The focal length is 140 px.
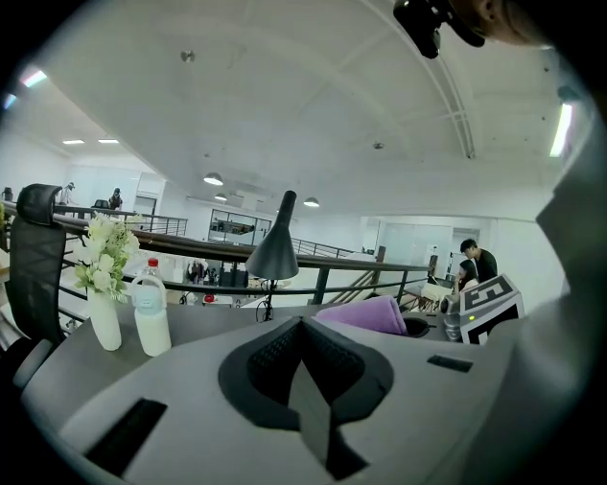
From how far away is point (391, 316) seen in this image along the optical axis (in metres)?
0.151

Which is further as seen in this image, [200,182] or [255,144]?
[200,182]

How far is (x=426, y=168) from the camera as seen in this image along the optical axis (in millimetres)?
2676

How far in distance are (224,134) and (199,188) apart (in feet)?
11.352

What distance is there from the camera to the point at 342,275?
3.172 meters

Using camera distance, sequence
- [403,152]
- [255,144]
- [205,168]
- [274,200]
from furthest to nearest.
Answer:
[274,200], [205,168], [255,144], [403,152]

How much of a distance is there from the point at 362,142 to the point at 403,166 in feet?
4.167

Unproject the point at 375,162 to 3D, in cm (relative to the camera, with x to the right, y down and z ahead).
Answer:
(193.2, -216.2, 339.0)

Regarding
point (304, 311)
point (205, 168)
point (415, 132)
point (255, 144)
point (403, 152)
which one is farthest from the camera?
point (205, 168)

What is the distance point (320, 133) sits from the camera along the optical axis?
2810 millimetres

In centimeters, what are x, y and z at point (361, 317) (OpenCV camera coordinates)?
(7.4, 9.6, 16.6)

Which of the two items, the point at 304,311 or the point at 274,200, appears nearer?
the point at 304,311

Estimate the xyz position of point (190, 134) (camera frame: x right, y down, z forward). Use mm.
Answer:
(-2636, -2534, 2403)

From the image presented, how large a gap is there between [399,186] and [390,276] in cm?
260.8

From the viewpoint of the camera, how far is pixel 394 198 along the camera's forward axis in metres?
3.286

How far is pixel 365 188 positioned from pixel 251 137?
3475mm

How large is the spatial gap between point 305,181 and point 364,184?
2.039 metres

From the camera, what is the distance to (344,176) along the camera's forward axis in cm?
438.6

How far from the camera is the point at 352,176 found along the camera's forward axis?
426.1 centimetres

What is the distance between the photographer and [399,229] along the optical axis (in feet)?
15.043

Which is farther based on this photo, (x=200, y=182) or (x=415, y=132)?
(x=200, y=182)

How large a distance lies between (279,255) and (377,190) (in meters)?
4.200

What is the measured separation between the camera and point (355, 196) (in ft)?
13.983
